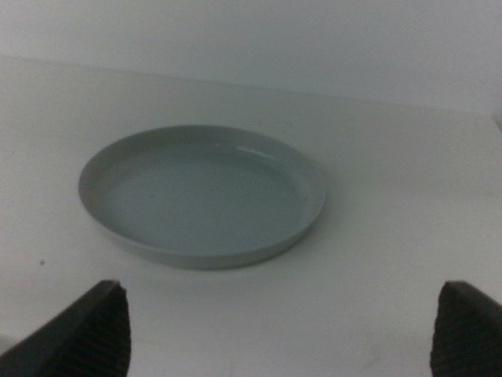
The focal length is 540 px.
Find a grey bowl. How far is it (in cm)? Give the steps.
Pixel: (204, 194)
Endpoints: (80, 197), (324, 197)
Span in the image = 324 - 80 = 244 px
Real span ≈ 19.1 cm
Depth = focal length × real span / span in the image = 540 × 19.1 / 244 = 42.3 cm
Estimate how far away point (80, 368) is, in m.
0.088
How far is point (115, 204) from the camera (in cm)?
41.8
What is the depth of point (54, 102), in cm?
55.6
